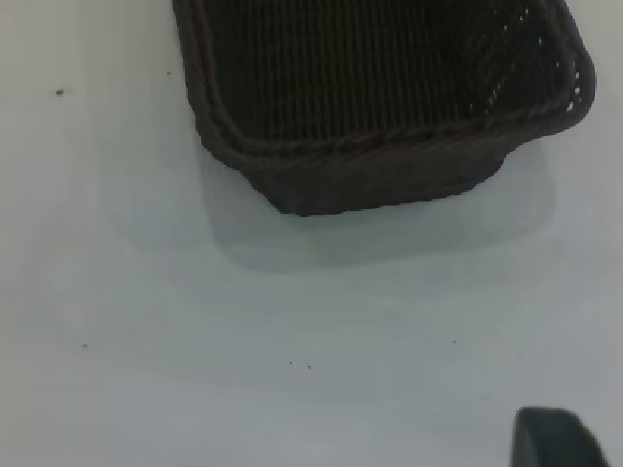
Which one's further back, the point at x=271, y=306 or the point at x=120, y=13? It would be the point at x=120, y=13.
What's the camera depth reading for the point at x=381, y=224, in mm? I'd say 508 mm.
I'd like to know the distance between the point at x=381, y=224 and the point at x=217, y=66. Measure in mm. I'd say 139 mm.
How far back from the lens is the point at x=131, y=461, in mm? Looks like 426 mm.
